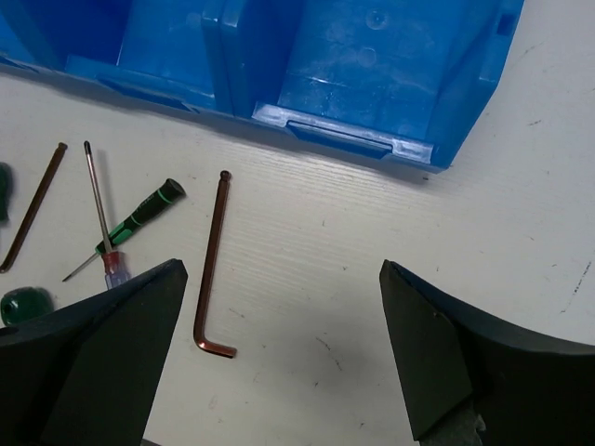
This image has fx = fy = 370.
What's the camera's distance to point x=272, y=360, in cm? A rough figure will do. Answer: 32cm
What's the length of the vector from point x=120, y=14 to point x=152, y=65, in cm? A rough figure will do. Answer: 5cm
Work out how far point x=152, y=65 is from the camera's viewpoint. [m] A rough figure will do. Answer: 0.32m
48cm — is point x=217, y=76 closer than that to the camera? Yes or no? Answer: yes
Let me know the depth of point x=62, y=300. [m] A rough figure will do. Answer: 0.34m
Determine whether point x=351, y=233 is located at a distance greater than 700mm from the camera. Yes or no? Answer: no
